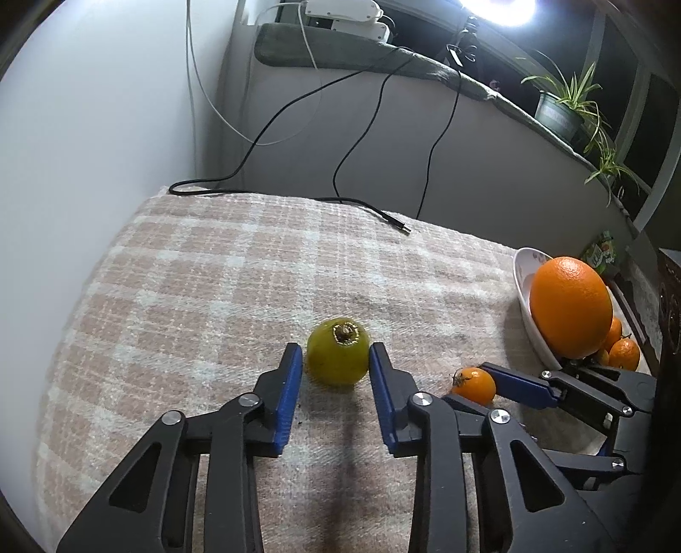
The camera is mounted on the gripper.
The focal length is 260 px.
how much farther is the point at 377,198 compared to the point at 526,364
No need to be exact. 0.36 m
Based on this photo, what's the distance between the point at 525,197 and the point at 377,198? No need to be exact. 0.40 m
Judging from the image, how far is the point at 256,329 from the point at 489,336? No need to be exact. 0.17 m
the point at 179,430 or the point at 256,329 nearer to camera the point at 179,430
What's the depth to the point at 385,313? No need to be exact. 0.17 m
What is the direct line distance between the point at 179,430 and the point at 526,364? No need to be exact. 0.23 m
